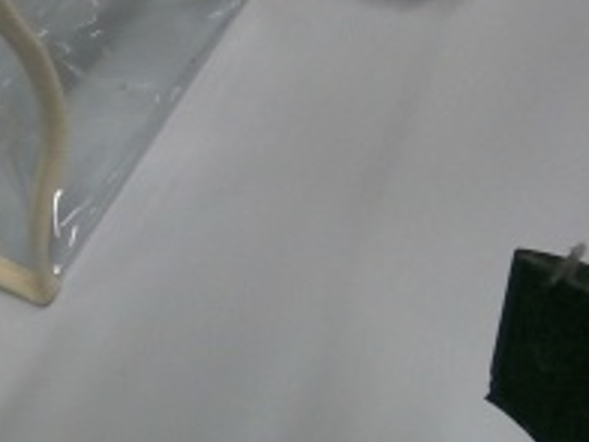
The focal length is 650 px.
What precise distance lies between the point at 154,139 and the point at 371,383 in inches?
5.75

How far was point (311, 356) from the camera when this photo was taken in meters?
0.236

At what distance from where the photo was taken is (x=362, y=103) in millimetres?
325

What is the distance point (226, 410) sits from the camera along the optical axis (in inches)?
8.63

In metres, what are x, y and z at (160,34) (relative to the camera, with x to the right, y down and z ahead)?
(-0.073, -0.101, 0.349)

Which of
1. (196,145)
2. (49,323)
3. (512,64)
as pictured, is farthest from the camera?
(512,64)

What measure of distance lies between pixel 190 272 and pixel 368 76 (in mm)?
146

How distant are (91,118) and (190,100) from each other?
0.162 feet

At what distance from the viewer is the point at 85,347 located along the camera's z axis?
0.748 ft

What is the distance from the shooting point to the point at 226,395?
222mm

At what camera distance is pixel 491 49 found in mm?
359

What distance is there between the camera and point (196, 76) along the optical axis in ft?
1.082

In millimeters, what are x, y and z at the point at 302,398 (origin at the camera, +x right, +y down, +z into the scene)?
(2, 60, 225)

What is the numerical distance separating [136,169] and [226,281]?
0.072 m

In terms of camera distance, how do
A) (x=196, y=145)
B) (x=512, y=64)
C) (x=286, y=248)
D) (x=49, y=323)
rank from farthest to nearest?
1. (x=512, y=64)
2. (x=196, y=145)
3. (x=286, y=248)
4. (x=49, y=323)

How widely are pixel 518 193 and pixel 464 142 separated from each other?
34 mm

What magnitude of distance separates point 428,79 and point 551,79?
58mm

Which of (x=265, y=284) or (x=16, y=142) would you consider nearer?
(x=265, y=284)

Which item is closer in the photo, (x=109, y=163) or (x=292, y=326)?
(x=292, y=326)

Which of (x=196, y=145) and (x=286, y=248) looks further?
(x=196, y=145)

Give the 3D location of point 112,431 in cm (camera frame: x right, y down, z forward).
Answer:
(-6.1, 7.0, 20.9)

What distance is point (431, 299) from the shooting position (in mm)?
257

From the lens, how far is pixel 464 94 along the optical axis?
0.335 meters
